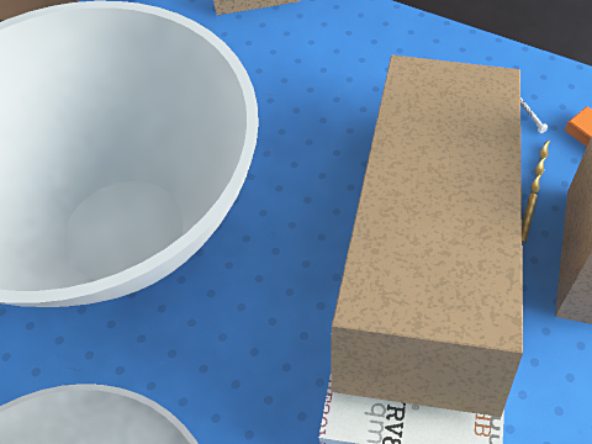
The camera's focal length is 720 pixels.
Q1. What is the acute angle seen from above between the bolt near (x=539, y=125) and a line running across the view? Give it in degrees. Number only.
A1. 66

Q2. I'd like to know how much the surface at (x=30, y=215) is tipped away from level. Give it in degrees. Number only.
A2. 57

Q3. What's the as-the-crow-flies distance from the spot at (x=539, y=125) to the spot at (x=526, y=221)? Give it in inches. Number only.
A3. 2.6

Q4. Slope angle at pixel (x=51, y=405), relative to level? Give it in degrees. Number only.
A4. 79

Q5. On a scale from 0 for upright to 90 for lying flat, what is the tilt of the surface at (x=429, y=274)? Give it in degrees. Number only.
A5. 77

